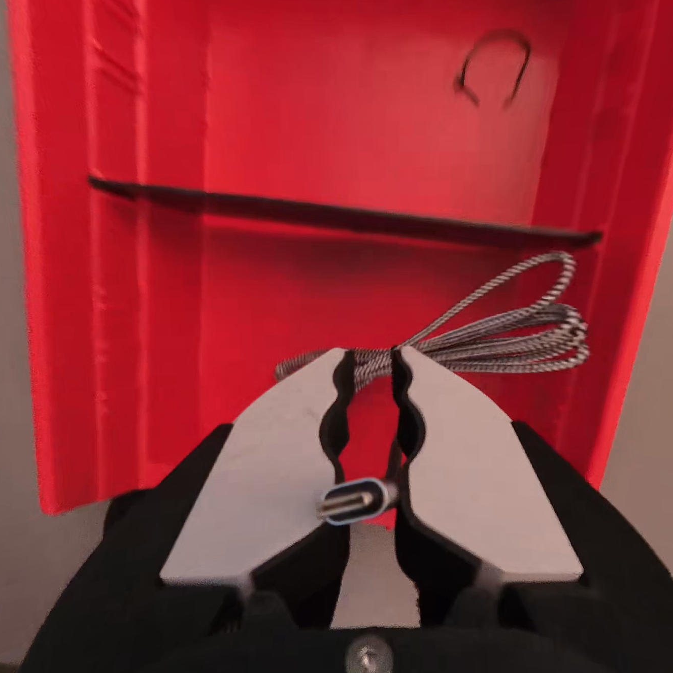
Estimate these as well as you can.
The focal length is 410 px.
(1) Which of these is closer to the viewer: the spot at pixel (92,456) or the spot at pixel (194,100)? Reply in plain English.
Solution: The spot at pixel (92,456) is closer to the camera.
(2) Which of these is closer to the viewer: the spot at pixel (197,482) or the spot at pixel (19,368)? Reply in plain English.
Solution: The spot at pixel (197,482) is closer to the camera.
(3) Which of these is closer to the viewer: the spot at pixel (219,137) or the spot at pixel (642,11)? Reply in plain English.
Solution: The spot at pixel (642,11) is closer to the camera.
